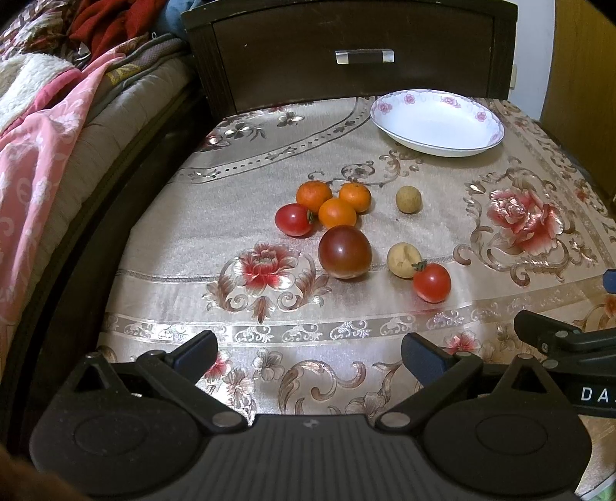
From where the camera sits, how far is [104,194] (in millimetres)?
235

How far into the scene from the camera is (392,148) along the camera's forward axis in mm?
326

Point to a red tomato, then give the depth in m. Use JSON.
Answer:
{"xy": [293, 220], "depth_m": 0.243}

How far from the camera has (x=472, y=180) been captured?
272 mm

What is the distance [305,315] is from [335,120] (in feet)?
1.011

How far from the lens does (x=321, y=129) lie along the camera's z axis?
37.3 centimetres

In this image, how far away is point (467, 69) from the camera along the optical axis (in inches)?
13.31

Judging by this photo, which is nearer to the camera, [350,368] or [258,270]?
[350,368]

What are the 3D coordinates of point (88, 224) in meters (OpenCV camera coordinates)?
(-0.215, -0.041, 0.215)

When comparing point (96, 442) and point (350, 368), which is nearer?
point (96, 442)

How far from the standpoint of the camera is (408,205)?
25.0cm

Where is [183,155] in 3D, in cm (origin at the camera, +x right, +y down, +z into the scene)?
(-18.7, -16.5, 37.4)

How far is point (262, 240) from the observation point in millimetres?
262

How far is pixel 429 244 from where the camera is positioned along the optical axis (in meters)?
0.234

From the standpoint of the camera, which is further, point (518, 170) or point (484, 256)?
point (518, 170)

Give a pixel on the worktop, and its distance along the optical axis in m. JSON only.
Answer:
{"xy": [246, 153], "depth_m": 0.360}

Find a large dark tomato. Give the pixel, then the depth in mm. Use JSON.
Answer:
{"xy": [344, 251], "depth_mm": 202}

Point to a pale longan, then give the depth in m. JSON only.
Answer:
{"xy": [408, 199], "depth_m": 0.247}

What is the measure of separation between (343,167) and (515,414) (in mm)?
305

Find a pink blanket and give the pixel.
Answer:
(34, 153)

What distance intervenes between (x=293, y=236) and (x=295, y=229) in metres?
0.016

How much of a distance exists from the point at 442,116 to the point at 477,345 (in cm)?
33.3
